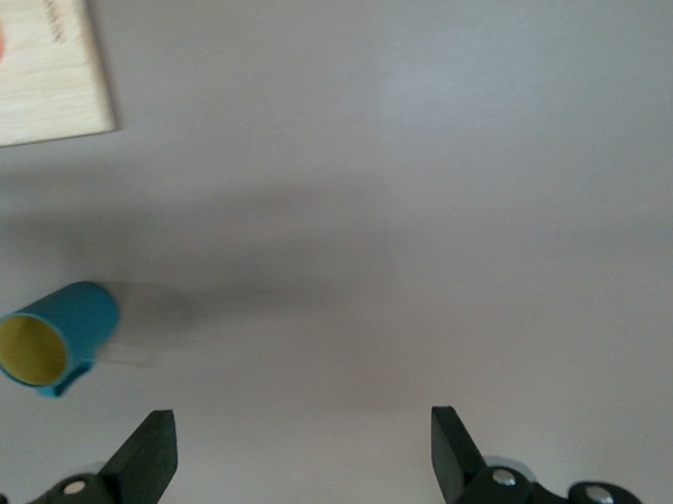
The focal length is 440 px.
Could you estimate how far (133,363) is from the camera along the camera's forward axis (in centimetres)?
51.3

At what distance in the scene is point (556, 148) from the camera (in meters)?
0.421

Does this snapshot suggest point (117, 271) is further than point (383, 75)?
Yes

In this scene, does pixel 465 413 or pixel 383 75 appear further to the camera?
pixel 465 413

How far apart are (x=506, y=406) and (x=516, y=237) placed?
0.663 feet

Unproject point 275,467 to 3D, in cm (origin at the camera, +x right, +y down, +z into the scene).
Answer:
(-7.6, 27.2, 54.1)

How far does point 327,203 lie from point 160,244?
0.189 m

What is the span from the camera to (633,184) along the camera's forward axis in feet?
1.396

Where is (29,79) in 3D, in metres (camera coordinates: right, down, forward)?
(-0.295, -0.167, 0.414)

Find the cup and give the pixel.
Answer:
(54,338)

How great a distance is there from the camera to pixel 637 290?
0.454m

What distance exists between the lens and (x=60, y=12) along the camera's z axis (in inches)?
15.64

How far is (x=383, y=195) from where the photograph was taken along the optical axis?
0.443 m

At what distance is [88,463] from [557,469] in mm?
593

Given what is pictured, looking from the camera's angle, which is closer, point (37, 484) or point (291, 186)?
point (291, 186)

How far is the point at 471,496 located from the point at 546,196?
0.396m

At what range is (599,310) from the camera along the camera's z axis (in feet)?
1.516

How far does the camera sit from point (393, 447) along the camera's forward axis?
1.718 feet
